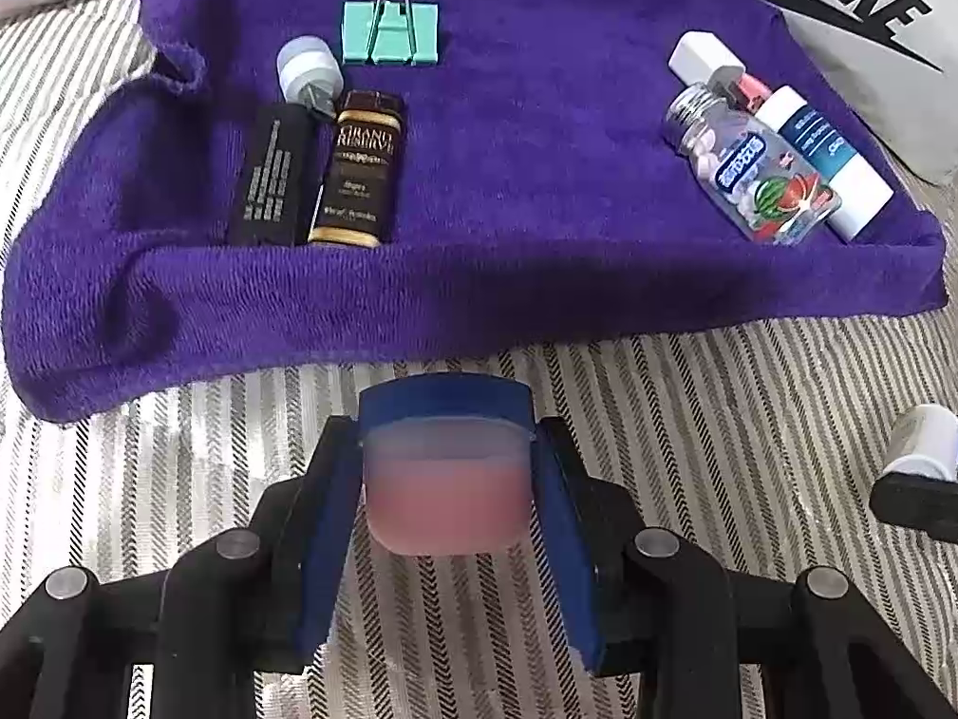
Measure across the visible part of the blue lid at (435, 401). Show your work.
Actual size ≈ 3.4 cm
Opposite edges: (359, 401), (532, 402)
Apparent size = sqrt((532 - 359)^2 + (402 - 401)^2) = 173 px
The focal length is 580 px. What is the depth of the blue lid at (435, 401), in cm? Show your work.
Depth = focal length * actual size / apparent size = 580 * 3.4 / 173 = 11.4 cm
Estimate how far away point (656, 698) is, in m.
0.051
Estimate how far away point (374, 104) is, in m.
0.208
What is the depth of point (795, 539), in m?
0.154
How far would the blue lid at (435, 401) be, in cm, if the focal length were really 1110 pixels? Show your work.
Depth = focal length * actual size / apparent size = 1110 * 3.4 / 173 = 21.8 cm
